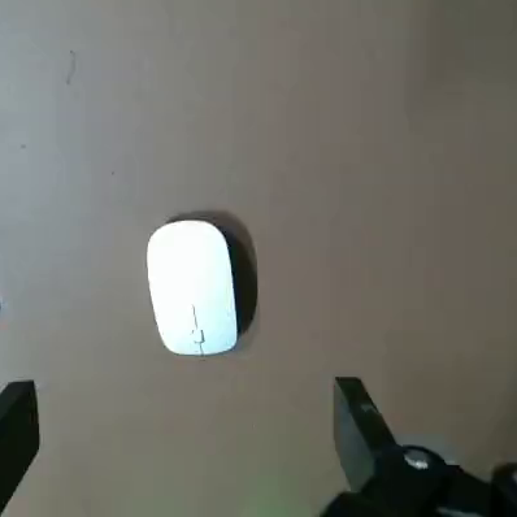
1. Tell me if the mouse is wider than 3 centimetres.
yep
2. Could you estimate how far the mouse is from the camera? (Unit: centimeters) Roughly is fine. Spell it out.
thirty-four centimetres
